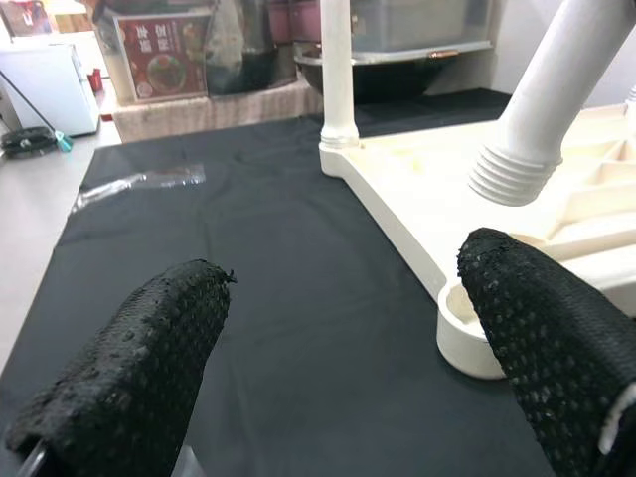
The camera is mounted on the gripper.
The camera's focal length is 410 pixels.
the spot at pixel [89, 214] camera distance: 47.0 cm
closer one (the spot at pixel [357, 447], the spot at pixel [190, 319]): the spot at pixel [190, 319]
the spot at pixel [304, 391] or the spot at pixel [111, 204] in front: the spot at pixel [304, 391]
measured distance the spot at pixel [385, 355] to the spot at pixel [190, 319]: 20.8 cm
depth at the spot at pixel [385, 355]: 26.5 cm
